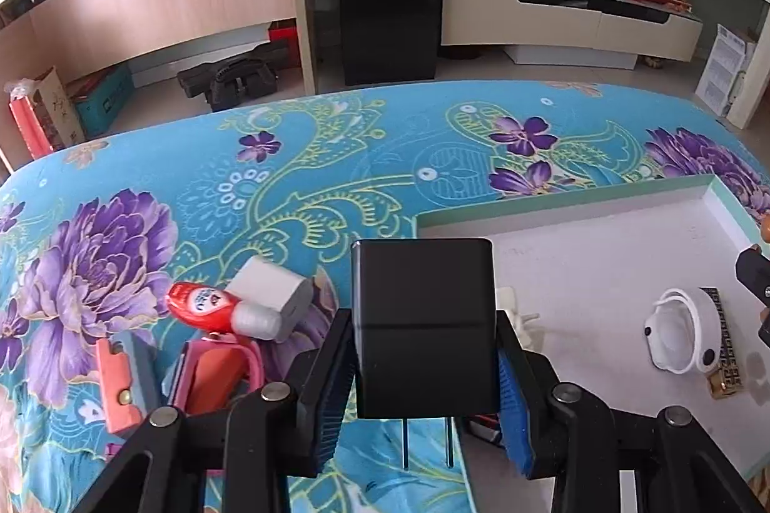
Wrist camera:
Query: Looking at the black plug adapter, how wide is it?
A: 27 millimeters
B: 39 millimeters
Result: B
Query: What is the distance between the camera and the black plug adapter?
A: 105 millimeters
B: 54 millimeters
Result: A
